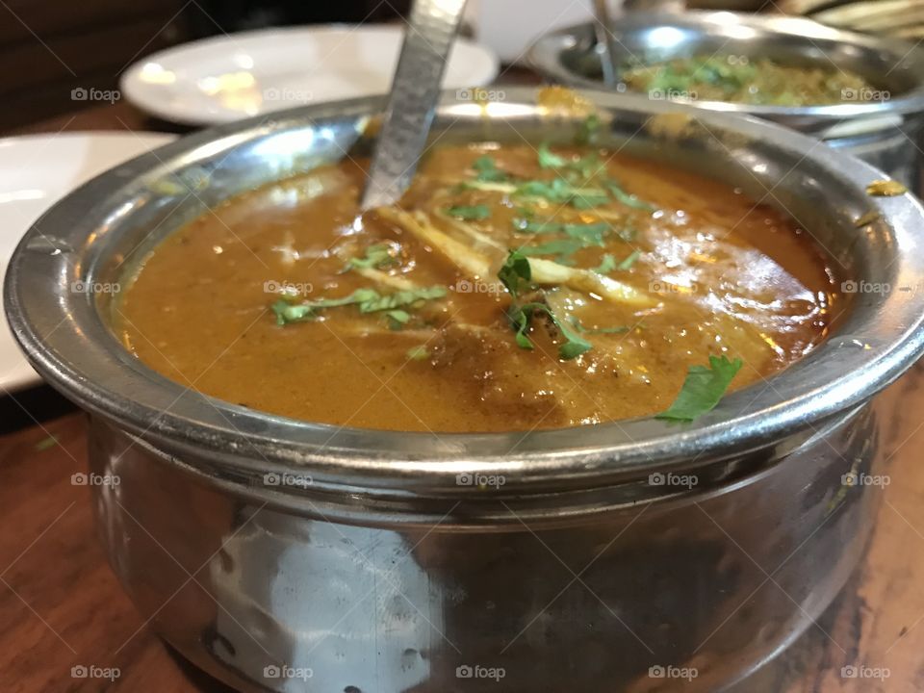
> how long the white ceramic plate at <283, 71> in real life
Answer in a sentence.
That's around 0.175 meters.
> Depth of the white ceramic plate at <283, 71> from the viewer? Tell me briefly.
0.603 meters from the camera.
